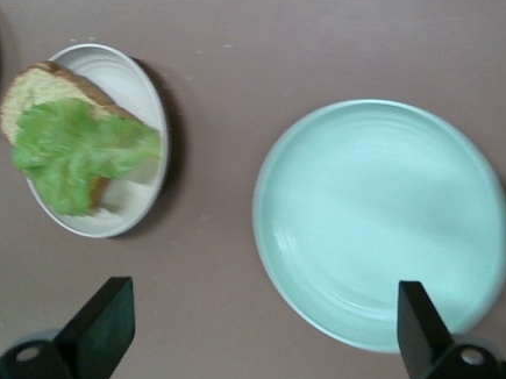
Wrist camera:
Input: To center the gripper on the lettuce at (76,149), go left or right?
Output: Left.
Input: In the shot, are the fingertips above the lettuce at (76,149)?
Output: No.
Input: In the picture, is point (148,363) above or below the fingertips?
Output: Below.
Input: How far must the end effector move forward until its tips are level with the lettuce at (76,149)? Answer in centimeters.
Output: Roughly 29.7 centimetres.
